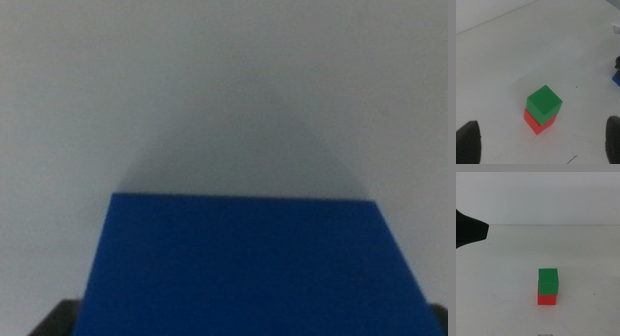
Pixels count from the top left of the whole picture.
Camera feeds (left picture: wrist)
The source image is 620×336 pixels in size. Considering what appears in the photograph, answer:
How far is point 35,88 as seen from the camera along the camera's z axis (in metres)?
0.14

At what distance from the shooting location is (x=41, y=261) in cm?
15.2

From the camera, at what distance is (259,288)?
113mm

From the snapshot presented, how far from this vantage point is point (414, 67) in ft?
0.45

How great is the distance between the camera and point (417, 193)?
0.487 ft

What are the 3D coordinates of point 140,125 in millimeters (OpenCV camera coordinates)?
(-17, -9, 140)

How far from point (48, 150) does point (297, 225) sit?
5.3cm

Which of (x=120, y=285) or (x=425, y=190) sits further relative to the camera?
(x=425, y=190)

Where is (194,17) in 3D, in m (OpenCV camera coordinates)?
(-0.006, -0.029, 0.132)

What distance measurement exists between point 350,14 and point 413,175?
37 mm

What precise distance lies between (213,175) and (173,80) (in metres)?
0.02

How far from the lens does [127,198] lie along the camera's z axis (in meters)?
0.14

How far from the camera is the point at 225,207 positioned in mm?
137

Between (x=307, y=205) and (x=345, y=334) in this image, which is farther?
(x=307, y=205)

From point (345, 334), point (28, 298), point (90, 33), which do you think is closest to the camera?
point (345, 334)

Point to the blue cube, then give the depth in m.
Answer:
(263, 317), 0.106 m

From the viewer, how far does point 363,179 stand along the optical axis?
5.77 inches

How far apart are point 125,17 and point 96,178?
34 millimetres
